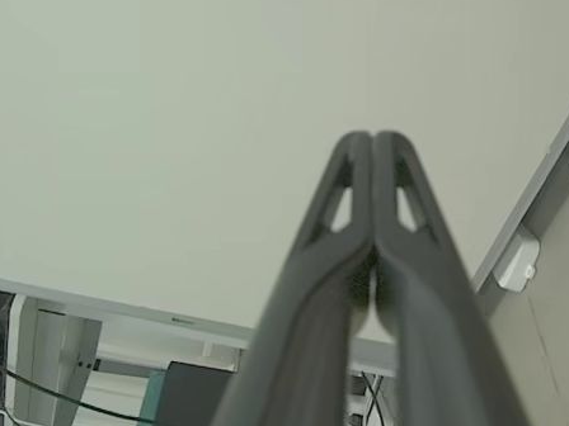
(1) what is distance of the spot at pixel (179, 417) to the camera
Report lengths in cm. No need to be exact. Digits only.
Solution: 208
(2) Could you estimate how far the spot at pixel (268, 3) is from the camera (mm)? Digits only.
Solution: 701
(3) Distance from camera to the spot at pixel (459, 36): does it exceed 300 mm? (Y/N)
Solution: Y
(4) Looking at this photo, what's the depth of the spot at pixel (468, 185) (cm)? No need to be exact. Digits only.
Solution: 86
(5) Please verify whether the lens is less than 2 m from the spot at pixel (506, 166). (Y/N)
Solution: Y
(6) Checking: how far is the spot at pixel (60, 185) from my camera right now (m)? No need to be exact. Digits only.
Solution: 0.89
